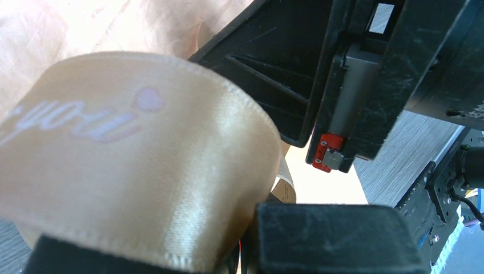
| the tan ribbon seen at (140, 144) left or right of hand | left |
